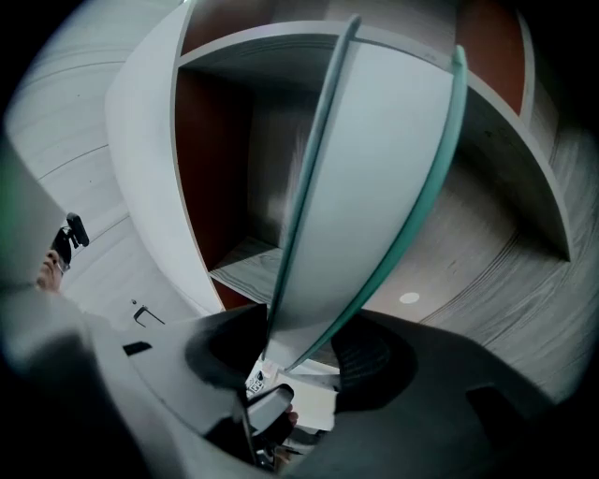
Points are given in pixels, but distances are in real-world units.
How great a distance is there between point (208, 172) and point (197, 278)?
901 millimetres

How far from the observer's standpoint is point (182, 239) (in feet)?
1.768

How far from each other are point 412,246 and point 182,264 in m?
1.148

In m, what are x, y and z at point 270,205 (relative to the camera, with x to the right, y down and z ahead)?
(-0.055, -0.062, 0.263)

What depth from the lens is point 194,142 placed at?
0.120 metres

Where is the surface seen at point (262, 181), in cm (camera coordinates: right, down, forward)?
(-6.6, -10.2, 23.9)

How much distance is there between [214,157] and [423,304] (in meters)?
0.500

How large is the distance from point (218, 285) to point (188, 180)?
0.231 m

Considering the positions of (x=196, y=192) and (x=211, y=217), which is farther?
(x=211, y=217)

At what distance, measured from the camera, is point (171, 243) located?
0.661 m

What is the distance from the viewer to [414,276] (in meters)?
0.230

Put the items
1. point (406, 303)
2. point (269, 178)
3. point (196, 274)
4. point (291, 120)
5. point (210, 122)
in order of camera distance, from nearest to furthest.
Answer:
1. point (210, 122)
2. point (291, 120)
3. point (269, 178)
4. point (406, 303)
5. point (196, 274)

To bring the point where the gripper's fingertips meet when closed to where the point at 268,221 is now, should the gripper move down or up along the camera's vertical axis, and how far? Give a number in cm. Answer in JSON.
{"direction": "up", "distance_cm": 8.7}

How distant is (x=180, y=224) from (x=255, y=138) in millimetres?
501

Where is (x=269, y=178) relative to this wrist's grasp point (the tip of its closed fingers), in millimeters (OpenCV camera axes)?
(-46, -157, 125)

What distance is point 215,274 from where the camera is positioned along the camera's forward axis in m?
0.237

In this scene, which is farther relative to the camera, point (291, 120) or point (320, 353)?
point (320, 353)

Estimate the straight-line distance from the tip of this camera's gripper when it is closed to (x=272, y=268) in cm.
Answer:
18.2

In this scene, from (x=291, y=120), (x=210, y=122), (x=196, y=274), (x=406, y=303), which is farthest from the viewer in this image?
(x=196, y=274)

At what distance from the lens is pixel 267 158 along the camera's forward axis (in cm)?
21.3

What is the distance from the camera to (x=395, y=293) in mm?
269

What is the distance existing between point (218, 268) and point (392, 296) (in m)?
0.376

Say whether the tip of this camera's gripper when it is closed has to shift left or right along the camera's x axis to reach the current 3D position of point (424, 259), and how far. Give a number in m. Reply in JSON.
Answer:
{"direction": "right", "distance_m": 0.232}

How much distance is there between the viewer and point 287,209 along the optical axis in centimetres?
25.4

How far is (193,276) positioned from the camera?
0.805m

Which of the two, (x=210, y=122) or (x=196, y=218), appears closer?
(x=210, y=122)

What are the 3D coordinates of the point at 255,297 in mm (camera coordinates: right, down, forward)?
(-77, 103, 228)
